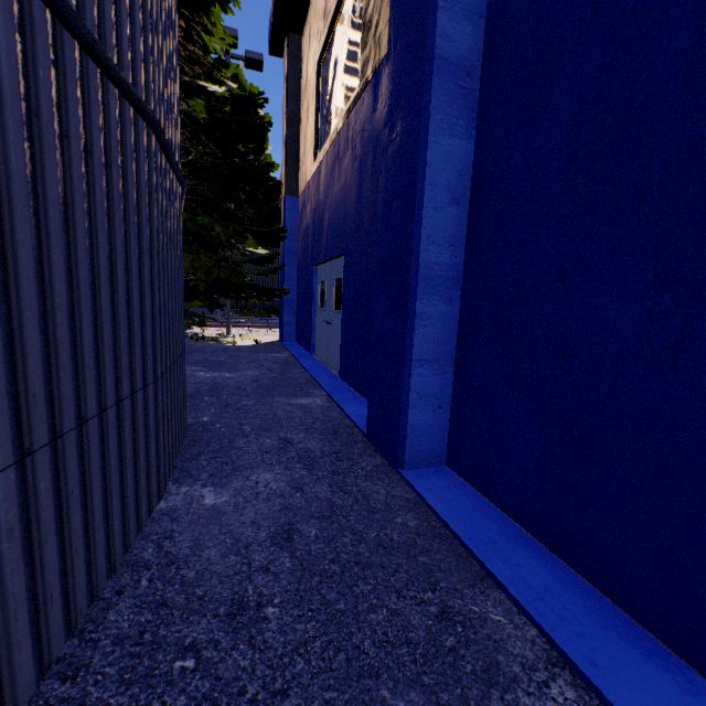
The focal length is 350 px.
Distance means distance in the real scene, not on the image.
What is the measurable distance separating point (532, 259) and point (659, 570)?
1891 mm

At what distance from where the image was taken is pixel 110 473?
199cm

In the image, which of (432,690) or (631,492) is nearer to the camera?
(432,690)

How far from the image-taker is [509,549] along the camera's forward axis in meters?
2.34

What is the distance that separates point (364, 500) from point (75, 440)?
6.73 ft

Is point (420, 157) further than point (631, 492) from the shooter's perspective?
Yes

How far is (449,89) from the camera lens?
295 cm

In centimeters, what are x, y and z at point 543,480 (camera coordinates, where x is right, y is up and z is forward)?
(129, -86, 238)

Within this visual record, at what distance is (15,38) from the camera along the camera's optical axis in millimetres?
1261

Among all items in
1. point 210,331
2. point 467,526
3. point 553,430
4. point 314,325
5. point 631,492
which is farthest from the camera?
point 210,331

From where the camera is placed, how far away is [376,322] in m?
3.93

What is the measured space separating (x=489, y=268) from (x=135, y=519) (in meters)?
3.17

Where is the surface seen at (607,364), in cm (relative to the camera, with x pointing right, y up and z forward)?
(142, -6, 197)

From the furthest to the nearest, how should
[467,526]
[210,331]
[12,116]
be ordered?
[210,331] > [467,526] > [12,116]

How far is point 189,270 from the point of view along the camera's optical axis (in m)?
8.23

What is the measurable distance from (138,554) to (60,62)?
259 cm

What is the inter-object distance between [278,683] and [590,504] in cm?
187

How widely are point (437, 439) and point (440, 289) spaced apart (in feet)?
4.73

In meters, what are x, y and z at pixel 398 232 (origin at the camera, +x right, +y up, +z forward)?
(0.44, 1.16, 3.38)

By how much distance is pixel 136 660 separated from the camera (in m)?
1.57

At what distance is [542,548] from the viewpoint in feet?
7.75

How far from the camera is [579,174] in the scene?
2131mm

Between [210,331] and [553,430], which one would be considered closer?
[553,430]
